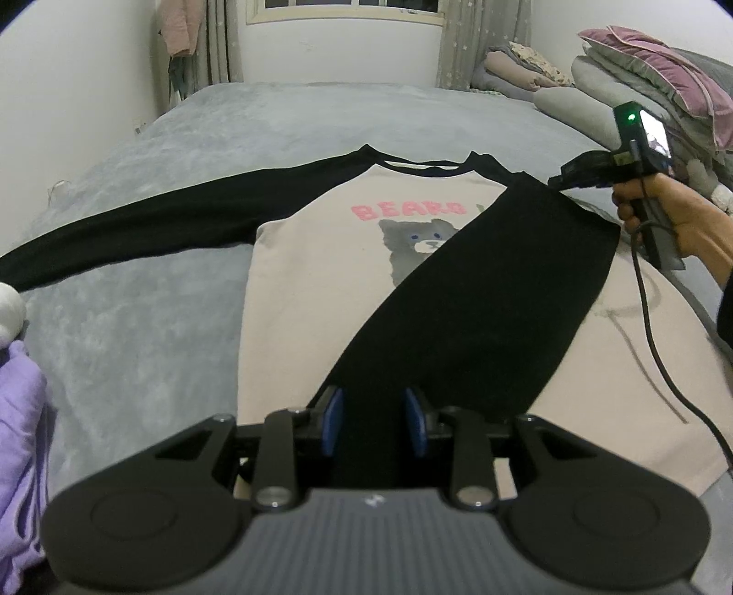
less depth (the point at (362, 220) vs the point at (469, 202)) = point at (362, 220)
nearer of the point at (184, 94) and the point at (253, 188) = point at (253, 188)
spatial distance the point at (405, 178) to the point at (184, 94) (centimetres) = 213.4
